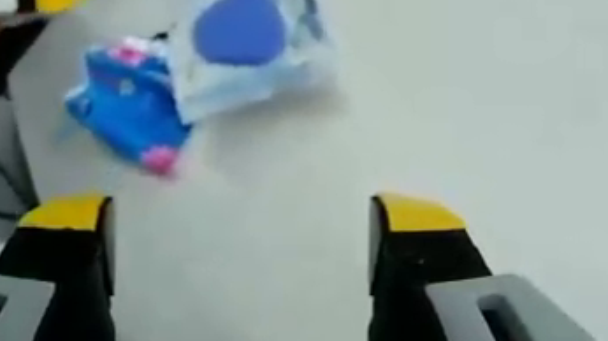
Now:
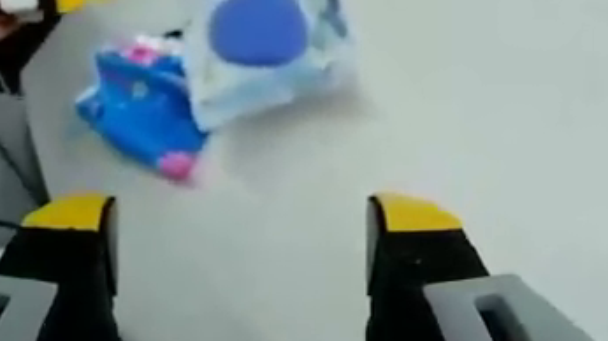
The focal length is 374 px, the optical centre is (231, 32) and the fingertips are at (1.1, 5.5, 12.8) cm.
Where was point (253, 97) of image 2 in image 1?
[234, 93]
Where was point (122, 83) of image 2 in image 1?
[110, 81]
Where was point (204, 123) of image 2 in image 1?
[187, 118]
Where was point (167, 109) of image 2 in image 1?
[154, 106]
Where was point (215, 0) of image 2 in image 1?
[200, 5]
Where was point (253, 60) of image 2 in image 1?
[235, 60]
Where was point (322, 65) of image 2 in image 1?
[298, 64]
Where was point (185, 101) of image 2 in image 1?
[170, 98]
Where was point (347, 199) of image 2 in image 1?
[326, 196]
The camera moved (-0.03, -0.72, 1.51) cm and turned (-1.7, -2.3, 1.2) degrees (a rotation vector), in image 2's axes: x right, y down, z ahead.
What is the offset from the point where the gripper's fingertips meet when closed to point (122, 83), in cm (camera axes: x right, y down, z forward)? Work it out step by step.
Match in image 1: (110, 81)
Lens distortion: small
Without the rotation = (110, 81) rotated by (1.7, 2.3, -1.2) degrees = (128, 72)
Parallax in y = 72 - 83 = -11 px
Pixels from centre = 72 - 32 = 40 px
Depth = (focal length × move down - pixels from centre × move ahead) / parallax = (374 × (-0.72) - 40 × 1.51) / (-11) = (-269.28 - 60.4) / (-11) = -329.68 / (-11) = 30.0 cm
Right of the camera ≈ -9.1 cm
Down from the camera ≈ 4.3 cm
Offset = (right, down, depth) - fingertips = (-9.1, 4.3, 30.0) - (1.1, 5.5, 12.8) = (-10.2, -1.2, 17.2) cm
Between the fingers? no
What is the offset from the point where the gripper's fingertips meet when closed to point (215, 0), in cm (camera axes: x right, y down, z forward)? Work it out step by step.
Match in image 1: (200, 5)
Lens distortion: small
Without the rotation = (200, 5) rotated by (1.7, 2.3, -1.2) degrees = (214, -6)
Parallax in y = -6 - 0 = -6 px, too small to triangulate
Depth ≈ 35.2 cm
Right of the camera = (x - centre x) × depth / focal length = (215 - 231) × 35.2 / 374 = -1.5 cm
Down from the camera = (y - centre y) × depth / focal length = (0 - 32) × 35.2 / 374 = -3.0 cm
Offset = (right, down, depth) - fingertips = (-1.5, -3.0, 35.2) - (1.1, 5.5, 12.8) = (-2.6, -8.5, 22.4) cm
Between the fingers? no
